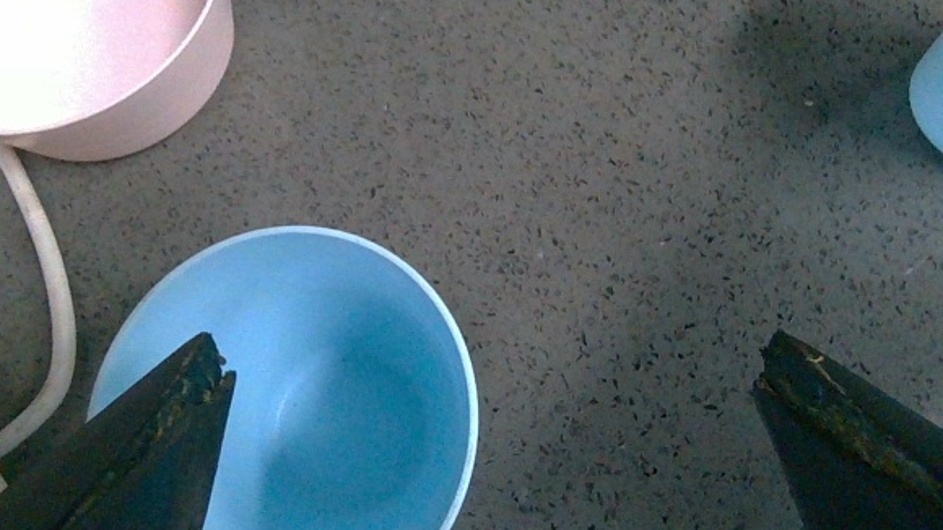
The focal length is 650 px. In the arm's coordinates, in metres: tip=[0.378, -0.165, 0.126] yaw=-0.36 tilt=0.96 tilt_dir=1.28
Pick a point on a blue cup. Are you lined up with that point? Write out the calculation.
Blue cup: at (348, 452)
Spot straight below the gripper: (479, 376)
Error right in the image ≈ -0.040 m
Error up in the image ≈ -0.009 m
Image right, in the arm's axes = (cos(yaw), sin(yaw)) = (cos(-0.36), sin(-0.36)) = (0.936, -0.352)
Image up, in the arm's axes = (-sin(yaw), cos(yaw)) = (0.352, 0.936)
Move = error right * image right + error up * image up = -0.040 * (0.936, -0.352) + (-0.009) * (0.352, 0.936) = (-0.041, 0.006) m
Target = tip + move = (0.378, -0.165) + (-0.041, 0.006) = (0.337, -0.159) m
Distance to move = sqrt((-0.041)^2 + 0.006^2) = 0.041 m
Lined up (within 0.02 m)? 0.041 >= 0.02, so no
